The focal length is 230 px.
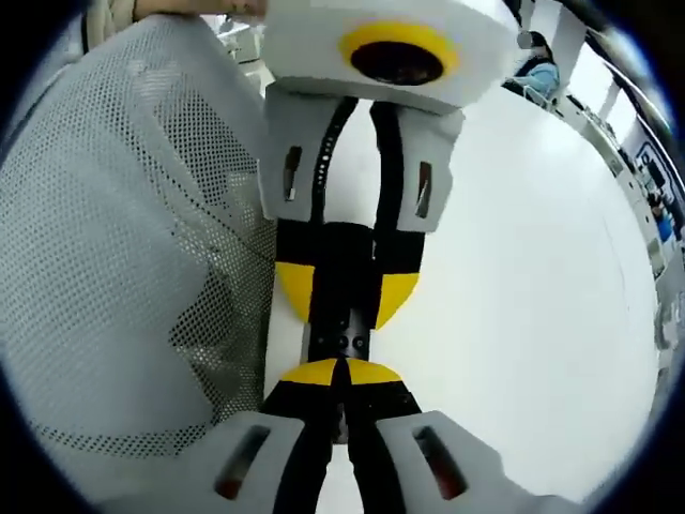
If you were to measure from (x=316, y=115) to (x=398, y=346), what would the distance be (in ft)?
0.462

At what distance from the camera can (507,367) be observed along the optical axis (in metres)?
0.125

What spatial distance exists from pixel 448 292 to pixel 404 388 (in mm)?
102

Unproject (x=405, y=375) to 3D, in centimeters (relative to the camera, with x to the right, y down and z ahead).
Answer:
(4.2, 7.8, 13.0)

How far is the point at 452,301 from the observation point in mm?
152

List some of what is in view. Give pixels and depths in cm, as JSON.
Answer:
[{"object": "buttons", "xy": [345, 343], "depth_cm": 12.8}]

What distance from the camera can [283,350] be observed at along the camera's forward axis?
13.8 centimetres

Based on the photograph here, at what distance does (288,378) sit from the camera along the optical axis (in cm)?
8.4

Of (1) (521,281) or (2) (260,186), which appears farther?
(1) (521,281)

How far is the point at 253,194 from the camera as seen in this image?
18.1 centimetres

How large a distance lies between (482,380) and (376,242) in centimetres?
13.0

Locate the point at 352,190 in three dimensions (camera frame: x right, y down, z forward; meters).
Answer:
(0.010, -0.061, 0.196)

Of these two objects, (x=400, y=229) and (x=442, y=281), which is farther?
(x=442, y=281)

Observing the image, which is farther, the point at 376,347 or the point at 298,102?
the point at 376,347

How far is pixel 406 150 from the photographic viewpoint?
3.45 inches

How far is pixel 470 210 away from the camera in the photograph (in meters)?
0.188

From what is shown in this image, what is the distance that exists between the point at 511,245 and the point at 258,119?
267mm

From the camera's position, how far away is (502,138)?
0.844 ft
